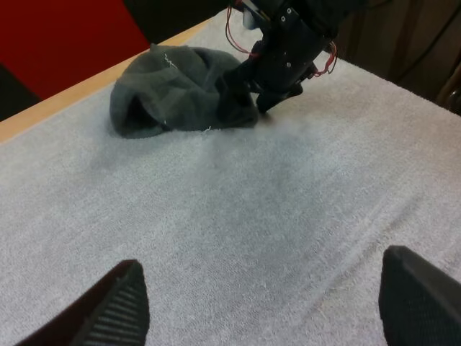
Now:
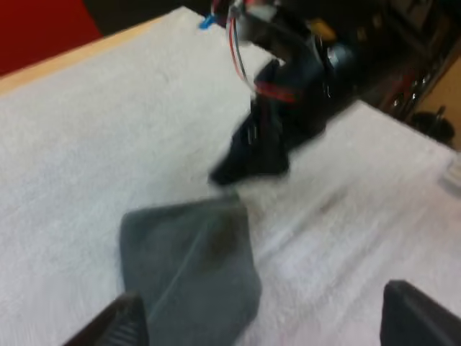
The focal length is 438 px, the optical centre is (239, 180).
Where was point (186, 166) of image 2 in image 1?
[246, 180]
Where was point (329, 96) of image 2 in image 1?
moved
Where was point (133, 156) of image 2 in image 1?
[192, 173]
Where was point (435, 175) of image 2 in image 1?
out of view
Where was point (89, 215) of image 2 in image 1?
[151, 237]
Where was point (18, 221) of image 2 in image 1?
[81, 246]
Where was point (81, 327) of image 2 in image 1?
out of view
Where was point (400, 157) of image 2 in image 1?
out of view
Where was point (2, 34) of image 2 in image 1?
[52, 52]
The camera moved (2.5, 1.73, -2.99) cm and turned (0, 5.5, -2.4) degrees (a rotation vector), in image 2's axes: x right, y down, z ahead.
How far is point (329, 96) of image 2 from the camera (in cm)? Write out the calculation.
Match in image 1: it moved, so can't triangulate
Depth ≈ 31.5 cm
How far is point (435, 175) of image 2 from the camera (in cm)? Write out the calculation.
Match in image 1: out of view, so can't triangulate
Depth ≈ 55.3 cm
